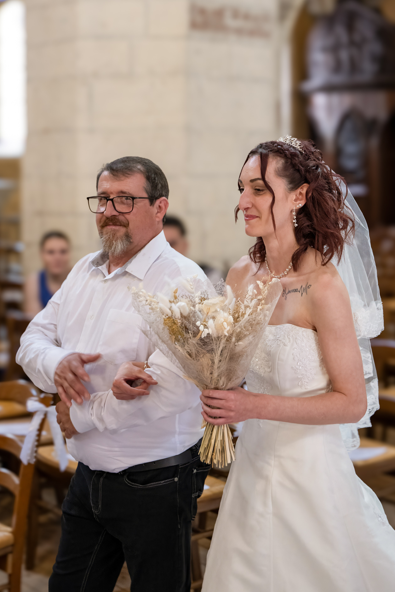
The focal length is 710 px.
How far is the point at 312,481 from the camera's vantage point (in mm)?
1921

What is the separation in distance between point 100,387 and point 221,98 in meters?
4.02

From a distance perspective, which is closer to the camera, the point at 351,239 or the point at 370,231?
the point at 351,239

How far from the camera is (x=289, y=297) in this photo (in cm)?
195

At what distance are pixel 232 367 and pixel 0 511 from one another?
280 centimetres

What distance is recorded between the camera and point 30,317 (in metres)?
4.85

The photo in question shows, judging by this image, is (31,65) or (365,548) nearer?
(365,548)

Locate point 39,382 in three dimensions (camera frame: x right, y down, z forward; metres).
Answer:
(-0.46, 0.25, 2.06)

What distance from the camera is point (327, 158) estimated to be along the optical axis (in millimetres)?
16395

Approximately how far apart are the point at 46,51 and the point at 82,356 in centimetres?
428

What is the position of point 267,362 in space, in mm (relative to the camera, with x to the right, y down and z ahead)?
(197, 186, 1988)

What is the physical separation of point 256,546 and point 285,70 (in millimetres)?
15498

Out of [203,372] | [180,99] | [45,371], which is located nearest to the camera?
[203,372]

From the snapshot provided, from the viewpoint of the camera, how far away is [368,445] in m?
3.68

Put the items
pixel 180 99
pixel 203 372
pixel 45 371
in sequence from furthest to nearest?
1. pixel 180 99
2. pixel 45 371
3. pixel 203 372

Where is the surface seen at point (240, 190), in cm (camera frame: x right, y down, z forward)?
(12, -31, 205)

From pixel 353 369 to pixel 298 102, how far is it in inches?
633

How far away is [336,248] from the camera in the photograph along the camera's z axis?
76.2 inches

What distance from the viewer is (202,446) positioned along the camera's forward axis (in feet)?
5.95

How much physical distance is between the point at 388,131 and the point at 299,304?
1553 cm

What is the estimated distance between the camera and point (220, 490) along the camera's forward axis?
268 cm

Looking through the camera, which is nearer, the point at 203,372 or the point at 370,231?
the point at 203,372

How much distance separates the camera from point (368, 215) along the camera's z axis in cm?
1634
